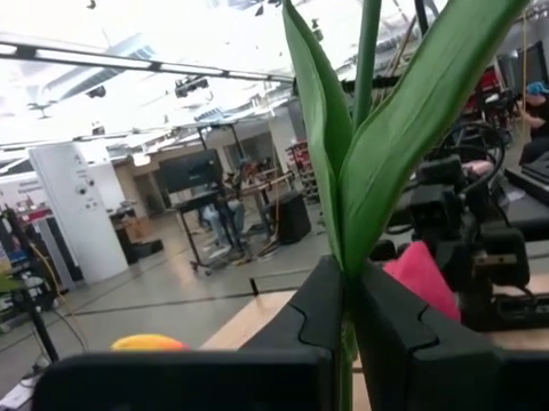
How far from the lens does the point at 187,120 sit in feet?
18.19

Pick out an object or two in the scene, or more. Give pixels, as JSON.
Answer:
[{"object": "long leaves", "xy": [403, 126]}]

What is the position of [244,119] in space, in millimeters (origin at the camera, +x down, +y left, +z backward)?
(-1266, 431, -5520)

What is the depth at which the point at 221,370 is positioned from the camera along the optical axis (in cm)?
3.5

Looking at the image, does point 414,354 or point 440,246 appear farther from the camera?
point 440,246

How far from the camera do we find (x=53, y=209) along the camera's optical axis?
16.592ft

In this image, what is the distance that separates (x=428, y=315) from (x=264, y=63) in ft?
19.05

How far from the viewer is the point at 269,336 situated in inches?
2.44

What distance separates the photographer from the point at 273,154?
5408mm

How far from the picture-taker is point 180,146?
18.427 ft

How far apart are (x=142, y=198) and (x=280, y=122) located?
233.9 centimetres

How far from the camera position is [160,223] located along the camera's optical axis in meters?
5.76

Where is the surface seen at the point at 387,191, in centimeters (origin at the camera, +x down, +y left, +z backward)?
(-0.4, -2.8, -9.1)

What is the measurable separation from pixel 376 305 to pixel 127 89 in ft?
19.52

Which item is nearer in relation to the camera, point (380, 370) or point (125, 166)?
point (380, 370)

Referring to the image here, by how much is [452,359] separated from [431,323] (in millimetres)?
21

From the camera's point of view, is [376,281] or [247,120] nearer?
[376,281]

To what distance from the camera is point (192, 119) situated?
553.2 cm
